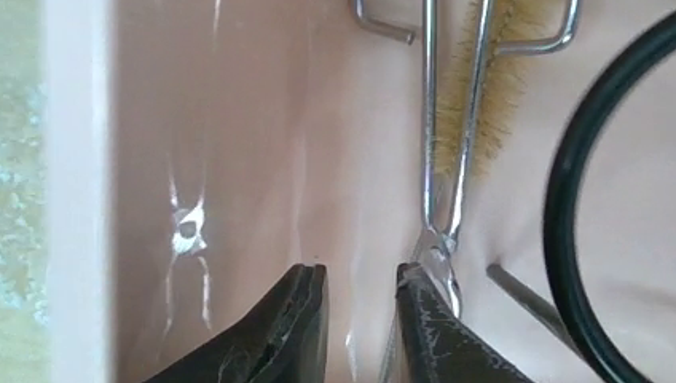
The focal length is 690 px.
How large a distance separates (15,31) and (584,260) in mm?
220

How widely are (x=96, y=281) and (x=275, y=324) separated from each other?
0.029m

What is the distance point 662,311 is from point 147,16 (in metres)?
0.204

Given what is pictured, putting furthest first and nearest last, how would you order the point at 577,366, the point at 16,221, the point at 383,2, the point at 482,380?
the point at 16,221 → the point at 577,366 → the point at 383,2 → the point at 482,380

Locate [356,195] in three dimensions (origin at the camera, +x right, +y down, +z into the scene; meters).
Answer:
(0.007, 0.001, 0.239)

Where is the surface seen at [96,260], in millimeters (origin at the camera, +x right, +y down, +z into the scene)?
(-37, 11, 109)

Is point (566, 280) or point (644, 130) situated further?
point (644, 130)

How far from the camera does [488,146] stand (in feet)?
0.764

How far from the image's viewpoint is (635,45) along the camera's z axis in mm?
105

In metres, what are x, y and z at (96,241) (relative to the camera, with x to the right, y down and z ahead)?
(-0.037, 0.008, 0.109)

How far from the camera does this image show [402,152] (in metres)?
0.236

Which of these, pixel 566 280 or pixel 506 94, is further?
pixel 506 94

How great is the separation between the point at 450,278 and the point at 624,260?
0.202 ft

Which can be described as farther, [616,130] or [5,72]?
[5,72]

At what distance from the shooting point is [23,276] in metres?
0.275

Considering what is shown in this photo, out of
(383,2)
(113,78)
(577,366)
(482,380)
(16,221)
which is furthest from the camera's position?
(16,221)

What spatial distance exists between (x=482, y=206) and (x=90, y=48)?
0.535ft

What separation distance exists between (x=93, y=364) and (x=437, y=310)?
0.055 meters

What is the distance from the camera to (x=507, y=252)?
0.788 ft

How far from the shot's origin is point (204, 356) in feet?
0.309

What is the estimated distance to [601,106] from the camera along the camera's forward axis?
4.23 inches

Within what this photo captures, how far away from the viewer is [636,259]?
234 mm

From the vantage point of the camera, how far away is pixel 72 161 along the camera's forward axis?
10.7 centimetres
